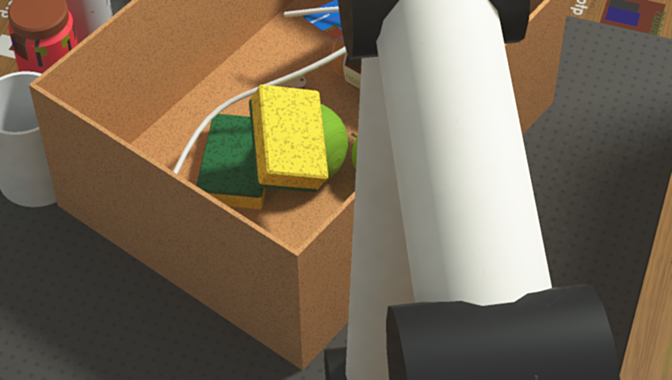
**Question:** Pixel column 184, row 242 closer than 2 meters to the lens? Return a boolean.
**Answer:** True

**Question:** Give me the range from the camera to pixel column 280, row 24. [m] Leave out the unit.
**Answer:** 1.61

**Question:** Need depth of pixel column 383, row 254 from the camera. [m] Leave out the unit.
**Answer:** 0.91

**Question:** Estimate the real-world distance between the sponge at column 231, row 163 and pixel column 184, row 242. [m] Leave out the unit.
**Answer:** 0.15

